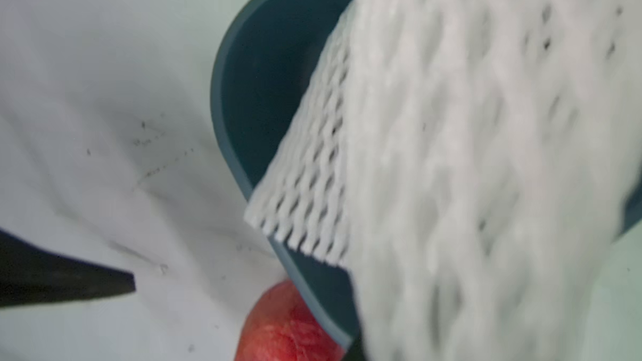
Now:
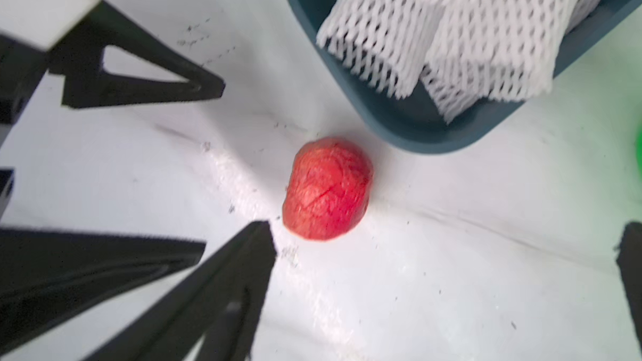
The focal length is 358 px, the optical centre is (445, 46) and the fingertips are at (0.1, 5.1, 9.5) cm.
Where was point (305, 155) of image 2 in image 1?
[251, 333]
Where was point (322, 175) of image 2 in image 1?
out of view
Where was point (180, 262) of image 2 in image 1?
out of view
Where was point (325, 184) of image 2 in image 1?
out of view
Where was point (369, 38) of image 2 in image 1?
[309, 235]
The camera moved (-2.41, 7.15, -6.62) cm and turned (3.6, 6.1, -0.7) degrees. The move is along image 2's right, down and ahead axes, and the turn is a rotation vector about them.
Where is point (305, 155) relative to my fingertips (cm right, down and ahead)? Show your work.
In image 1: (251, 333)
Lens distortion: small
Without the rotation = (251, 333) rotated by (-3.6, -6.1, 0.7) degrees = (181, 392)
Disparity in y = 392 - 155 = 237 px
Pixels from centre = 392 - 46 = 346 px
Depth = (focal length × move down - pixels from centre × move ahead) / disparity = (358 × 7.15 - 346 × (-6.62)) / 237 = (2559.7 - (-2290.52)) / 237 = 4850.22 / 237 = 20.5 cm
Right of the camera ≈ -8.0 cm
Down from the camera ≈ 5.8 cm
From the fingertips = (right, down, depth) - fingertips = (-8.0, 5.8, 20.5) - (0.1, 5.1, 9.5) = (-8.1, 0.7, 11.0) cm
Would the fingertips close on that exact spot? no
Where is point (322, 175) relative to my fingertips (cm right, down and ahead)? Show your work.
In image 1: out of view, so can't triangulate
Estimated depth ≈ 20.8 cm
Right of the camera ≈ -7.1 cm
Down from the camera ≈ 7.0 cm
From the fingertips = (right, down, depth) - fingertips = (-7.1, 7.0, 20.8) - (0.1, 5.1, 9.5) = (-7.2, 1.9, 11.3) cm
Would the fingertips close on that exact spot? no
